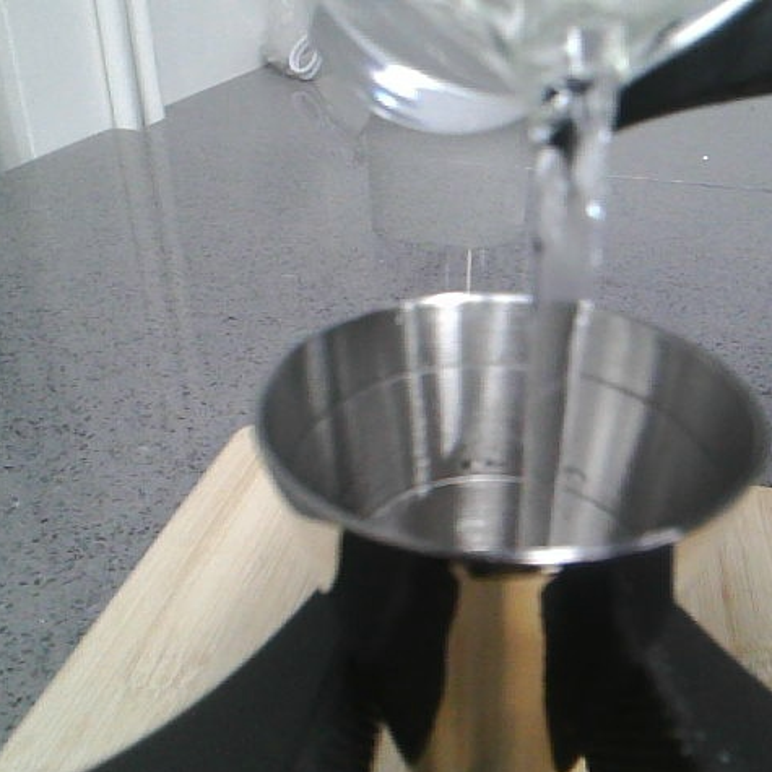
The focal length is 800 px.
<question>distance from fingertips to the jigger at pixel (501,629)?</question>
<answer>About 5.8 centimeters.</answer>
